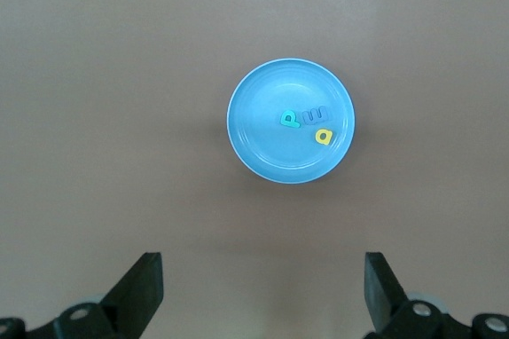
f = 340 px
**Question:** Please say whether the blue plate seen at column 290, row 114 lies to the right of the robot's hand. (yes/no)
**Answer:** yes

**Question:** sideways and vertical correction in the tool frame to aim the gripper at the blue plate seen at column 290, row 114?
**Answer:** right: 0.016 m, then up: 0.052 m

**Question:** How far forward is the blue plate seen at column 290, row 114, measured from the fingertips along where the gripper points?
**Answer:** 0.383 m

